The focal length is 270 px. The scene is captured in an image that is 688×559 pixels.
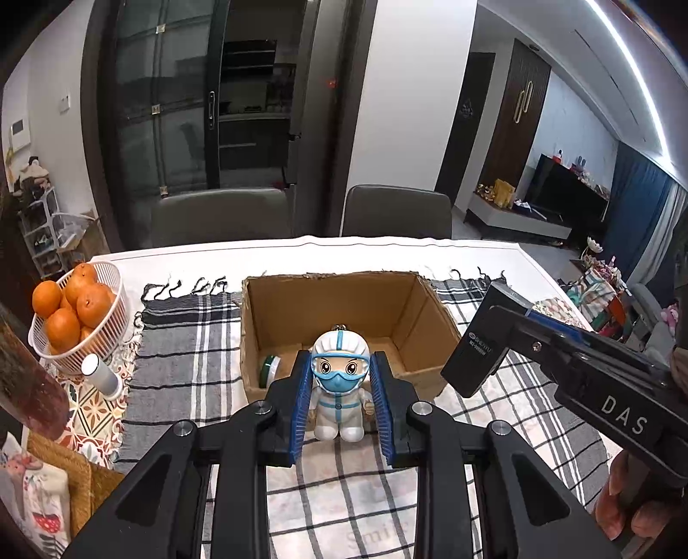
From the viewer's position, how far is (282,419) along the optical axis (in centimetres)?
7.8

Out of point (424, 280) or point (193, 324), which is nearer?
point (424, 280)

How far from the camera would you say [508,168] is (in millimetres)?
2277

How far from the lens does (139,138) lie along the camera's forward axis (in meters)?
0.96

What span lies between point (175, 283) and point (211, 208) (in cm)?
21.4

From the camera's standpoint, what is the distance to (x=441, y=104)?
114.1 cm

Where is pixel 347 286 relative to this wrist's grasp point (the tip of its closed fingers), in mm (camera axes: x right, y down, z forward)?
(8, -42, 207)

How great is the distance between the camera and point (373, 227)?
2.396ft

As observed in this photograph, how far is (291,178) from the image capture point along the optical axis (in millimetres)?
1569

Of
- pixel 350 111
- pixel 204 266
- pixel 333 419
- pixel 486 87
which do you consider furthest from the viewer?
pixel 486 87

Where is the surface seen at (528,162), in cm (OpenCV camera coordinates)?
(220.3, -153.2, 225.4)

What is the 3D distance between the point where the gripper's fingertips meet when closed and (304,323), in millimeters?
244

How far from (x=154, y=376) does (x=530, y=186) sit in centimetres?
366.4

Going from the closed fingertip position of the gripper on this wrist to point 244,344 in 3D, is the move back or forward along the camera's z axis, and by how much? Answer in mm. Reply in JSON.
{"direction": "forward", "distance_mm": 103}

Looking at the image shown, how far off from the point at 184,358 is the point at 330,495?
0.30 meters

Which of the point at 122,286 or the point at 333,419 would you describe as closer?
the point at 333,419

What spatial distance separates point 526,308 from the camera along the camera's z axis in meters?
0.12

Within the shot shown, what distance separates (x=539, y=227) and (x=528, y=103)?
1.49 meters

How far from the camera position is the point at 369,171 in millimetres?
1384

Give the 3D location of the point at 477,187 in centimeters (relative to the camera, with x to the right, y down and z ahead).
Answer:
(148.6, -114.2, 243.5)

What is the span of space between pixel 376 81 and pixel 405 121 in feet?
0.95

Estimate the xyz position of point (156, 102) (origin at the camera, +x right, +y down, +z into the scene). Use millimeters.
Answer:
(-974, -998, 858)

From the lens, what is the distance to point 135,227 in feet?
4.29

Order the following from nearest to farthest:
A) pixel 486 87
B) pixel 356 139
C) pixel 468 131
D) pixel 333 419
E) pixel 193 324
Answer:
1. pixel 333 419
2. pixel 193 324
3. pixel 356 139
4. pixel 486 87
5. pixel 468 131

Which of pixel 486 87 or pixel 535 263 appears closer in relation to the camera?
pixel 535 263

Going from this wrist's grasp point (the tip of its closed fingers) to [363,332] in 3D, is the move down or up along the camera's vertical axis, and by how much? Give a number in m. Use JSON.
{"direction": "down", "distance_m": 0.028}

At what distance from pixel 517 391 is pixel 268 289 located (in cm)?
46.4
